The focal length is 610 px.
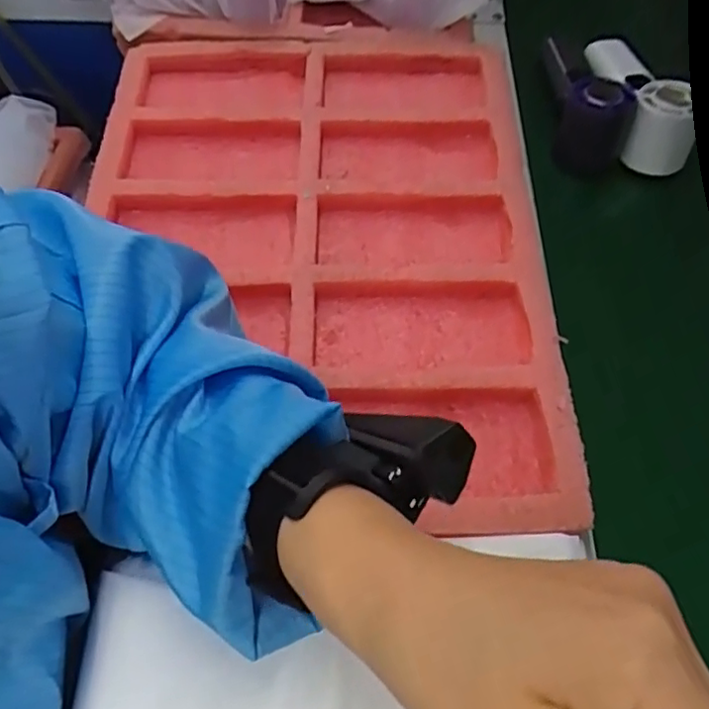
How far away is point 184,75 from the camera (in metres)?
0.52

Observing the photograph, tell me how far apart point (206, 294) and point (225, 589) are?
158mm

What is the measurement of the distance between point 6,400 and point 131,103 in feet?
1.10

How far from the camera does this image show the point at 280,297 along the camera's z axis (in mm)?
419

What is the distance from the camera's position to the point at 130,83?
48.5cm

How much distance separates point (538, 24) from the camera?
1.983 feet

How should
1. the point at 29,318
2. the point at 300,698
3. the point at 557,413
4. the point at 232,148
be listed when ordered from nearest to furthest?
the point at 29,318
the point at 300,698
the point at 557,413
the point at 232,148

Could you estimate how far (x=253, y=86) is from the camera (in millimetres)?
524

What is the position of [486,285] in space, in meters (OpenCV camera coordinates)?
(0.090, -0.047, 0.417)

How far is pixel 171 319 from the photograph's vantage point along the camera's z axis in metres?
0.30

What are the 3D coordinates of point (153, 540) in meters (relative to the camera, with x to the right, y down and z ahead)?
(-0.086, 0.080, 0.262)

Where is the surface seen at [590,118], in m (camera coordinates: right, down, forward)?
(0.179, -0.179, 0.463)

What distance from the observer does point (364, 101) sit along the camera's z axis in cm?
51.1

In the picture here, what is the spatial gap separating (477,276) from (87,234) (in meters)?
0.25

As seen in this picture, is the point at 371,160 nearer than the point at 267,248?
No

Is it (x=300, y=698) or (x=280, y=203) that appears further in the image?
(x=280, y=203)

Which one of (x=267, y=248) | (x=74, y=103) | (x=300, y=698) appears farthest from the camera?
(x=74, y=103)

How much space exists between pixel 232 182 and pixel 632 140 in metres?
0.31

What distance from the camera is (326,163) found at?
477 millimetres

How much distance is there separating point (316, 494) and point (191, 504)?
6.1cm

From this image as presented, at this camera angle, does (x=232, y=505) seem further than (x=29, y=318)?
Yes

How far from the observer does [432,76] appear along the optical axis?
52.0 cm

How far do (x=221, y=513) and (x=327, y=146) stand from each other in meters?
0.34
